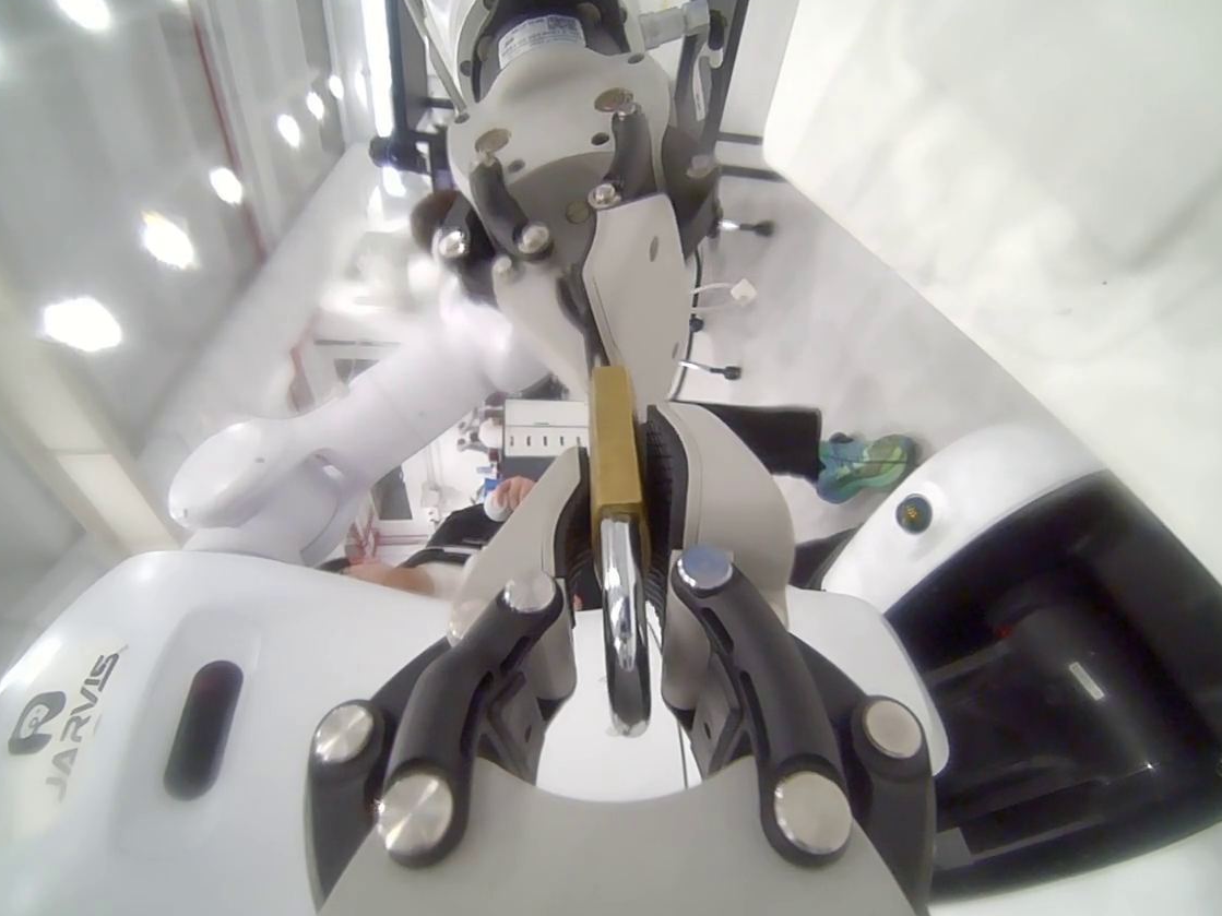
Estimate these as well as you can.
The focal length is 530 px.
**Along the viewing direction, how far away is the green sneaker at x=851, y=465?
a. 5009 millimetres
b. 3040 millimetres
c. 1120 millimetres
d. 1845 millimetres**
c

